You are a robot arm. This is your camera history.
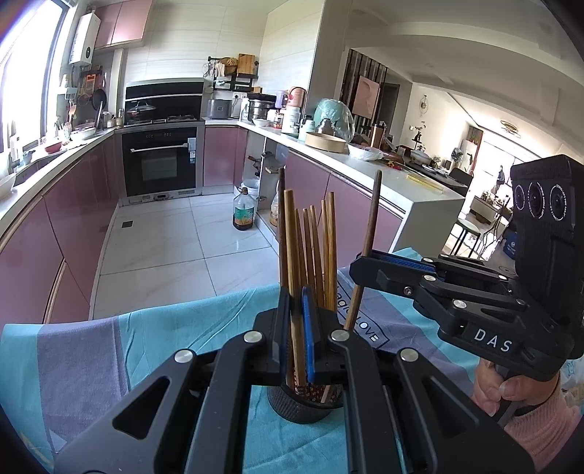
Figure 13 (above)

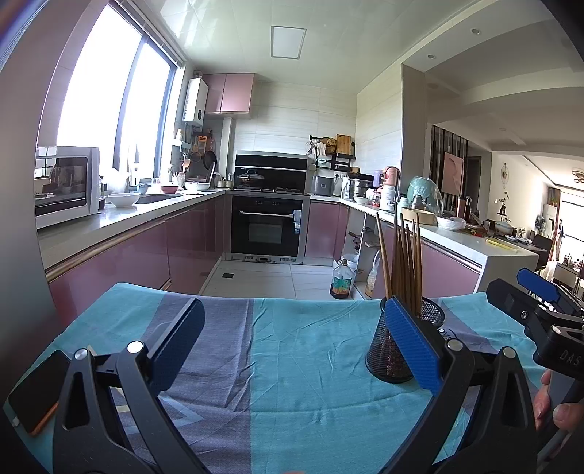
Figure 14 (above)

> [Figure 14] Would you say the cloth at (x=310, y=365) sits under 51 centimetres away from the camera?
yes
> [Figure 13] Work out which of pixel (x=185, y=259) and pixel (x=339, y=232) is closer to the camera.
pixel (x=339, y=232)
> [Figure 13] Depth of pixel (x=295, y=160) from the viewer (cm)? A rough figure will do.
115
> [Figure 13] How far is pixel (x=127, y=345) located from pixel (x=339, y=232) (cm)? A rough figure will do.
85
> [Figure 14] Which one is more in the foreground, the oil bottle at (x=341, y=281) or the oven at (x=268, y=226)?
oil bottle
